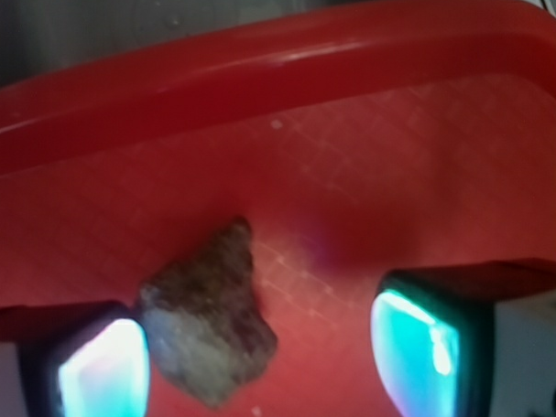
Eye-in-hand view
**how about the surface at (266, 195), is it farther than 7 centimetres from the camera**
yes

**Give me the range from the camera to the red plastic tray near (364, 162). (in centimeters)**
10.0 centimetres, roughly.

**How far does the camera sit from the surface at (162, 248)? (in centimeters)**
About 9.7 centimetres.

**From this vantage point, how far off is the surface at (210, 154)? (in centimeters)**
9.6 centimetres.

